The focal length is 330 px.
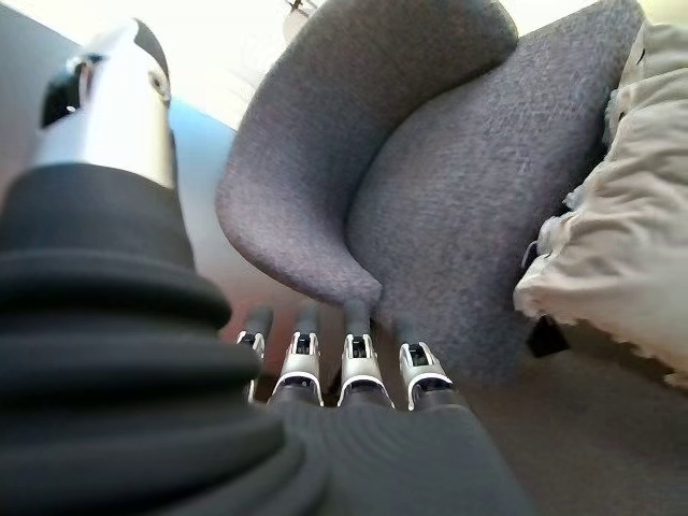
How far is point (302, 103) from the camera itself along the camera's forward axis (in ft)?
3.09

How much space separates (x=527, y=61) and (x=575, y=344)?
0.54 metres

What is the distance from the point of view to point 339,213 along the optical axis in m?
0.97

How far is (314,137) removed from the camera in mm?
962

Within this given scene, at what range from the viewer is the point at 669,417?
0.52 metres

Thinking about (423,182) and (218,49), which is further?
(218,49)

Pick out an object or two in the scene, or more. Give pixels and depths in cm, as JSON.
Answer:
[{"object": "cushion", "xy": [634, 215], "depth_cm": 38.9}]

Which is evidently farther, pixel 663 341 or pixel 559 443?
pixel 559 443

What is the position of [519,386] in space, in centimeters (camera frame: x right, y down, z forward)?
(42.8, 31.4, 72.9)

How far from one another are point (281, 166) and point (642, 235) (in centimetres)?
76.5

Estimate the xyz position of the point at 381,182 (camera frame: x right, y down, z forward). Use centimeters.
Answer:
(15.9, -14.5, 85.6)

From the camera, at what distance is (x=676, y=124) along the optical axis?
0.39 meters

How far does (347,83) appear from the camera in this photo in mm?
886

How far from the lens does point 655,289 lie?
376 mm

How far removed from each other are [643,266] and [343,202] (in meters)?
0.68

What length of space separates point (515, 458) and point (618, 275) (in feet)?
1.62

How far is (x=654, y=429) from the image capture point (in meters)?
0.53

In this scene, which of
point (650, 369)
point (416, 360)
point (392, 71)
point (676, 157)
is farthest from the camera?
point (392, 71)
